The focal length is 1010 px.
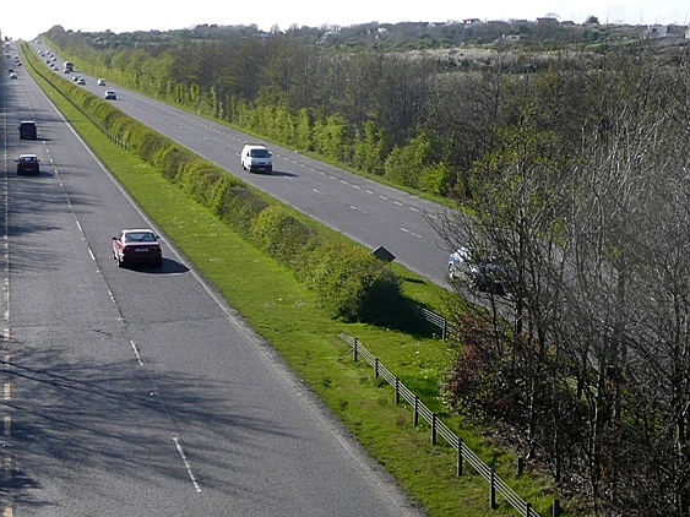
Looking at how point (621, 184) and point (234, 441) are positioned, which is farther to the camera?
point (234, 441)

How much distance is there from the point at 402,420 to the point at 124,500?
5614mm

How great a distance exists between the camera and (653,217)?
13.1 metres

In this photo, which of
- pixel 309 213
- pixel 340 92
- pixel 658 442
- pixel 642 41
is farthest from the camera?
pixel 340 92

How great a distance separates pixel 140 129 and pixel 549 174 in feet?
170

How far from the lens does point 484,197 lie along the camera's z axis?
57.8 ft

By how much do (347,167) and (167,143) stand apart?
1156 cm

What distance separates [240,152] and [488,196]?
54987mm

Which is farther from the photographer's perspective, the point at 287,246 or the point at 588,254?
the point at 287,246

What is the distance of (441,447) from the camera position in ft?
57.0

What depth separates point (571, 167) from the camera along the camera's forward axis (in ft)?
58.6

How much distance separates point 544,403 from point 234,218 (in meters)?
25.2

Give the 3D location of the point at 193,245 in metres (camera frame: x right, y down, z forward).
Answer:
(-5.56, -0.47, 37.21)

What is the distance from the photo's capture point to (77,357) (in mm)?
23157

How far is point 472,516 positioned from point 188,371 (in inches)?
362

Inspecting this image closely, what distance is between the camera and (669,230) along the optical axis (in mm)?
12021

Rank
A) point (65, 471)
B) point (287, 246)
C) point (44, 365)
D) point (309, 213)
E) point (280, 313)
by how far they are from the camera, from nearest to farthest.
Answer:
point (65, 471), point (44, 365), point (280, 313), point (287, 246), point (309, 213)

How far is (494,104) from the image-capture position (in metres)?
49.3

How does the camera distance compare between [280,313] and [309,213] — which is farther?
[309,213]

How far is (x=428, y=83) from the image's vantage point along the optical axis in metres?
62.0

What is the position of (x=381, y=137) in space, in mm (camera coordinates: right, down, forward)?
(2177, -7149, 60068)

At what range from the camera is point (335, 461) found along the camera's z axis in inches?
668

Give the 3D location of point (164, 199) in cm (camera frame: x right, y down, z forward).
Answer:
(-855, -282, 4832)
